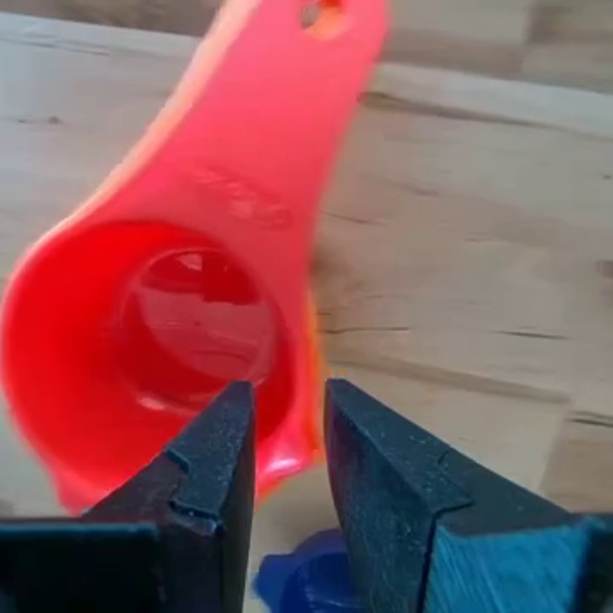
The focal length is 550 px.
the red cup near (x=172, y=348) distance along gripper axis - 69 mm
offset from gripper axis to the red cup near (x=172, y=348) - Left by 34 mm and down by 20 mm
